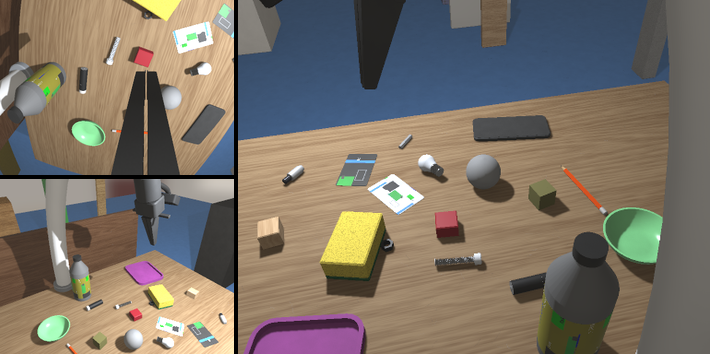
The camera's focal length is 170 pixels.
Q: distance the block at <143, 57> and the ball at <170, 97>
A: The real-world distance between the block at <143, 57> and the ball at <170, 97> is approximately 4.2 inches.
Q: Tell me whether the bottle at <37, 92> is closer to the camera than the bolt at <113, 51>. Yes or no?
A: Yes
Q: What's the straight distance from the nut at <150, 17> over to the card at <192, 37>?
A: The 3D distance between the nut at <150, 17> and the card at <192, 37> comes to 4.2 inches.
